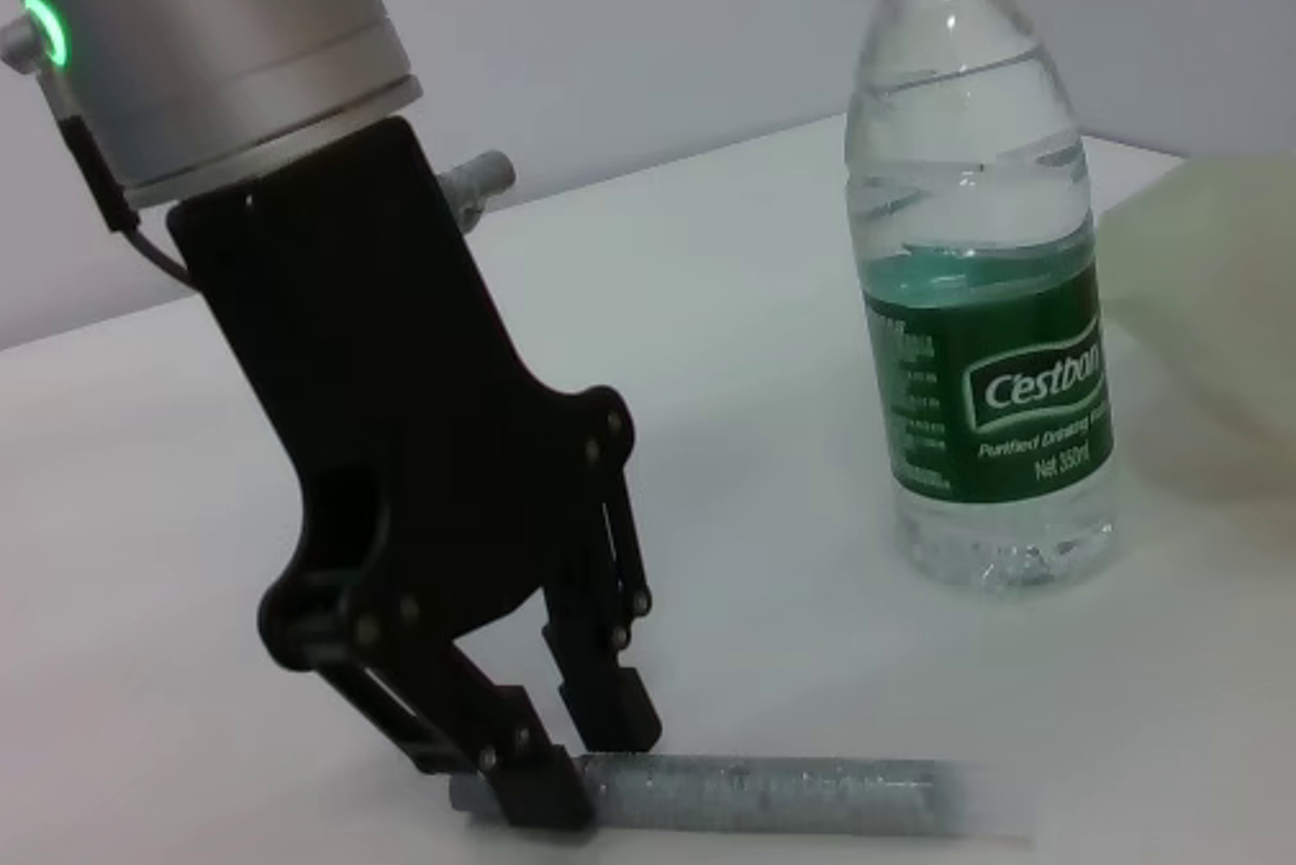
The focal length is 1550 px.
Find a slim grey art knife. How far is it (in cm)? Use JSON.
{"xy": [760, 796], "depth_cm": 34.8}
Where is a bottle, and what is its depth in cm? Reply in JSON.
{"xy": [994, 278], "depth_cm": 37.1}
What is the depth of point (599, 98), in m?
0.879
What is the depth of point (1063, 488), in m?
0.396
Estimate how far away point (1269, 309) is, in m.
0.520
